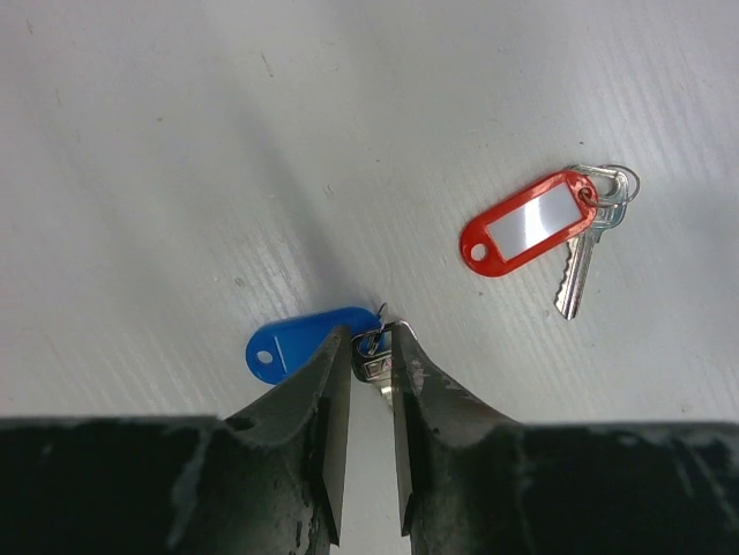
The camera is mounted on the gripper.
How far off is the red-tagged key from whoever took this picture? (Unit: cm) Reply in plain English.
Approximately 15.1 centimetres.
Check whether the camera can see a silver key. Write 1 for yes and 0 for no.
1
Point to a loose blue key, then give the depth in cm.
I'd need a view that shows the loose blue key, and this one doesn't.
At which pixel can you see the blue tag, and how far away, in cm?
(x=293, y=343), 15.5 centimetres
